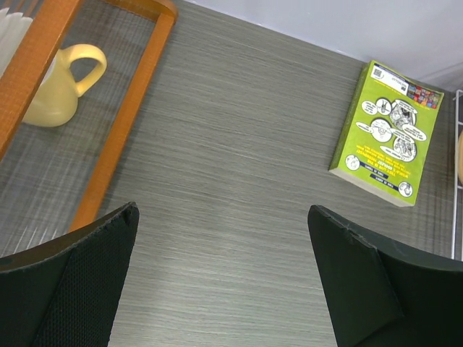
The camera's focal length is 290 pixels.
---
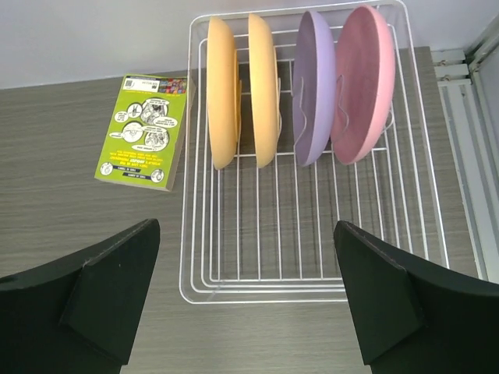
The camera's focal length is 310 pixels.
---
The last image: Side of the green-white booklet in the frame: left.
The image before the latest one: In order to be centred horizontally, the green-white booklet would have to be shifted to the left.
